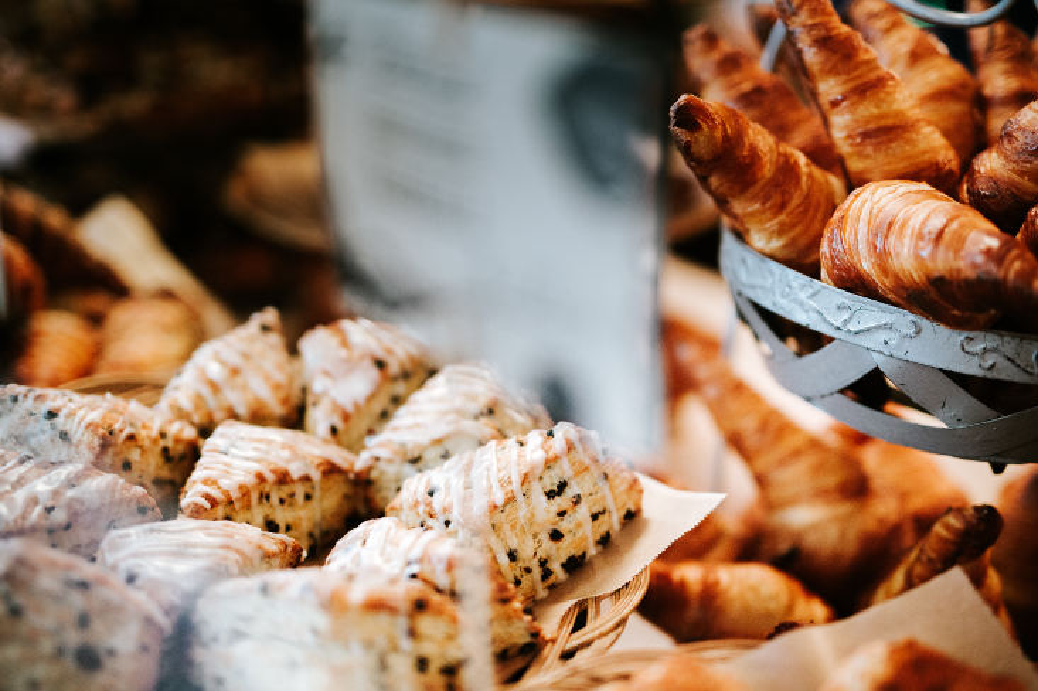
Figure out the depth difference between the glazed pastry seen at (527, 501) and the closer scone seen at (323, 642) By about 86 mm.
Figure out the depth difference between the surface at (823, 571) and the closer surface at (591, 456) By about 91 mm.
What's the distance to the surface at (965, 108) from the camera position? Somewhere near 506 mm.
Range to the surface at (629, 504)? 492 mm.
Distance of the scone seen at (323, 642) relative to the glazed pastry seen at (527, 501)? 116 mm
Please determine how far apart the surface at (629, 504) and the surface at (965, 108) are. About 246 mm, straight-line.
In three-dimensional space, how far apart are the surface at (823, 571) and the surface at (591, 456)? Roughly 168 mm in a straight line.
